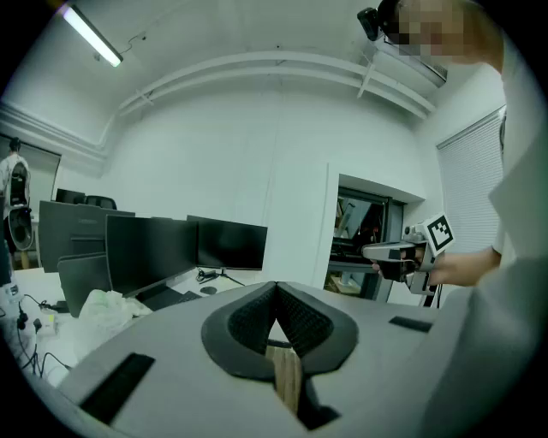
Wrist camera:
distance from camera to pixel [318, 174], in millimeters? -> 1057 mm.
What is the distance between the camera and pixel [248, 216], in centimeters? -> 107.5 cm.
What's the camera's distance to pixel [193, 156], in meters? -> 1.163 m.
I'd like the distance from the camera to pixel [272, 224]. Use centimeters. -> 105.3 cm.
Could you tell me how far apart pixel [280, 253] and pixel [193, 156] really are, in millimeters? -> 1313 mm.
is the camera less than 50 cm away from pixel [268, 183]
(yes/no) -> No.
